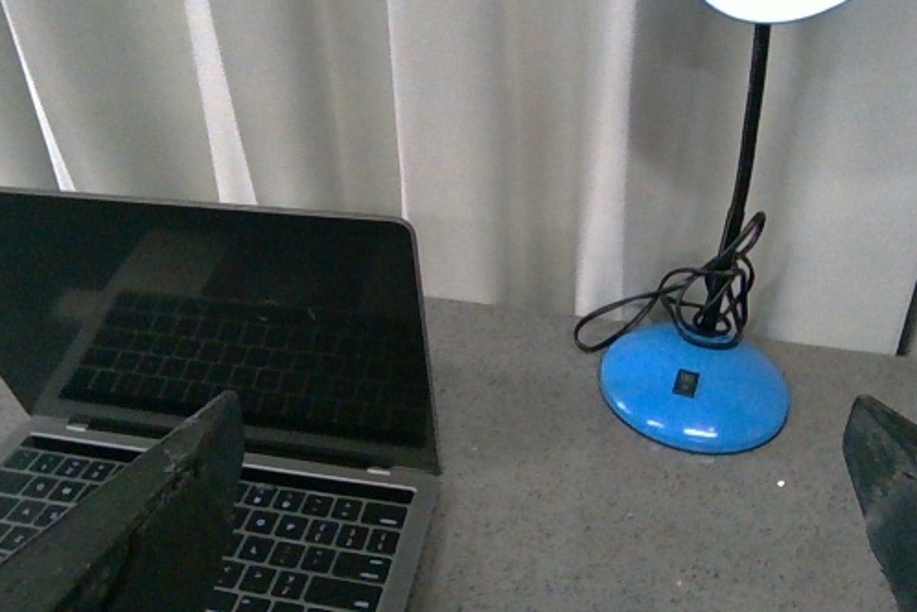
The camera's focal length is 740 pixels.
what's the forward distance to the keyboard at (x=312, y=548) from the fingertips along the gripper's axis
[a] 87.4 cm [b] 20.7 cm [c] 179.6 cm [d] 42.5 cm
b
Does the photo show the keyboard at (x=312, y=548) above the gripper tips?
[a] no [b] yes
a
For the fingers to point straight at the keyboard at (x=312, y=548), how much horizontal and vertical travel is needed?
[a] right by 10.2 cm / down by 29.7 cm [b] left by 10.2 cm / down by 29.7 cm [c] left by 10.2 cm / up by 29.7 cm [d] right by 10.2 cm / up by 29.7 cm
b
